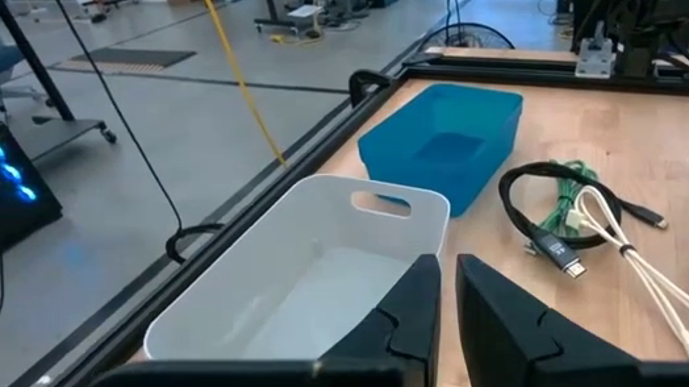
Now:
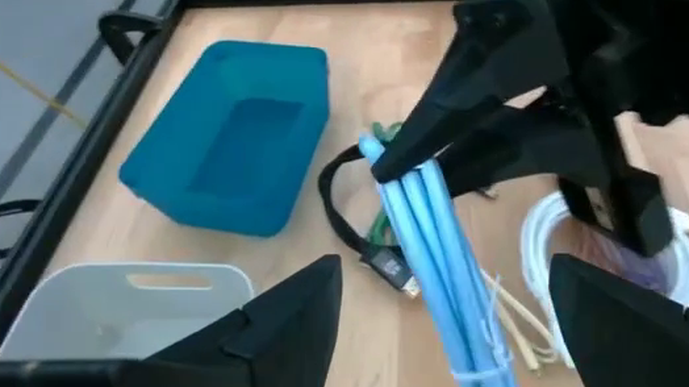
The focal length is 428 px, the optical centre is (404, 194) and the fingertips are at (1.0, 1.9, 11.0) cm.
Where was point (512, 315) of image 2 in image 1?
[673, 304]
